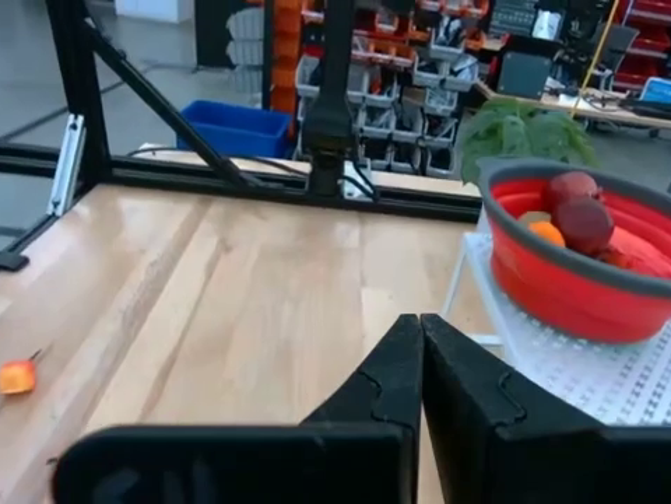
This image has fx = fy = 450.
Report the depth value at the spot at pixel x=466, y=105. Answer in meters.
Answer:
Maybe 2.375 meters.
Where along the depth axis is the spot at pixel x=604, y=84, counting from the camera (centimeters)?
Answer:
It's 323.7 centimeters away.
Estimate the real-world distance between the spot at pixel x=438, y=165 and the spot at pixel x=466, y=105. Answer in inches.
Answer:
Just about 13.7 inches.
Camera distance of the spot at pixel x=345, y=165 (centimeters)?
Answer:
I'd estimate 79.5 centimeters.
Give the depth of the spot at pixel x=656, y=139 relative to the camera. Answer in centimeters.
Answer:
444.3 centimeters, roughly.
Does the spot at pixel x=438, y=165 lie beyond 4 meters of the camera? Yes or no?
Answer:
No
